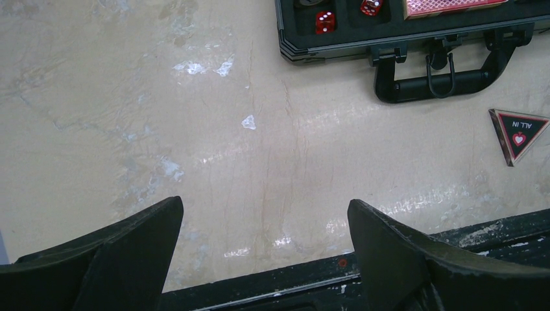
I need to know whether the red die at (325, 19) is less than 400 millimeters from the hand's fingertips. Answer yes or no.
yes
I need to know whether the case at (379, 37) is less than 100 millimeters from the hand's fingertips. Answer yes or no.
no
